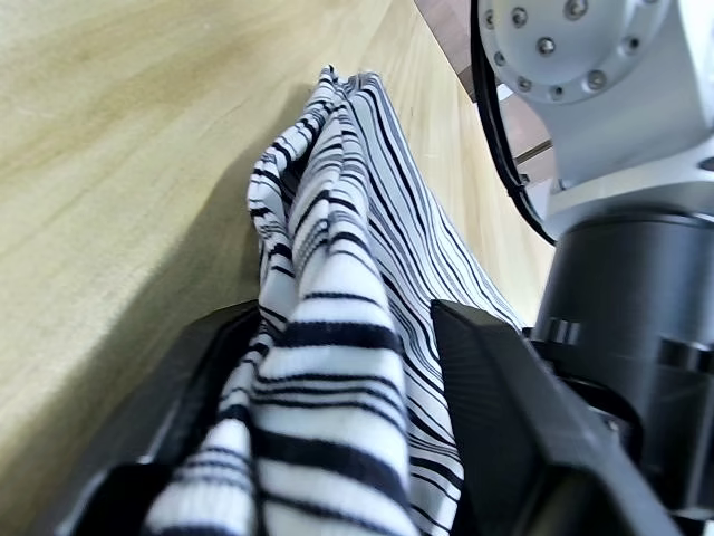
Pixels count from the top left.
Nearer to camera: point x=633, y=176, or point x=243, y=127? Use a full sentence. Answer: Of point x=633, y=176 and point x=243, y=127, the lower depth value goes to point x=633, y=176.
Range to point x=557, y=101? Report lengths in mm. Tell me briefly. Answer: Point x=557, y=101 lies at roughly 113 mm from the camera.
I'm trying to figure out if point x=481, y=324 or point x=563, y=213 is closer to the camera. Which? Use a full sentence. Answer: In the comparison between point x=481, y=324 and point x=563, y=213, the closer to the camera is point x=481, y=324.
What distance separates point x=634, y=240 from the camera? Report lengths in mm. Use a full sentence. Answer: The distance between the camera and point x=634, y=240 comes out to 98 mm.
